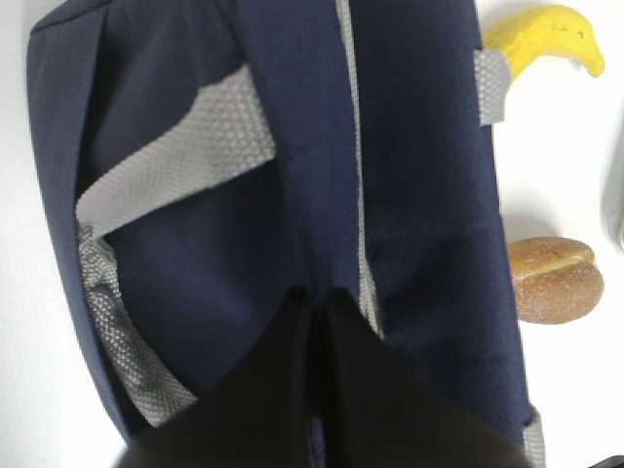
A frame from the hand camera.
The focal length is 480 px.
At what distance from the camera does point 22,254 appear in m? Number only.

0.300

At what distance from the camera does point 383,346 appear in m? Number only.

0.089

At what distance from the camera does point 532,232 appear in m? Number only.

0.424

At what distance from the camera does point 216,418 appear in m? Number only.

0.063

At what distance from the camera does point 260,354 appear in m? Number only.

0.085

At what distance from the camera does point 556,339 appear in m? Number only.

0.453

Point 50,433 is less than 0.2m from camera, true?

No

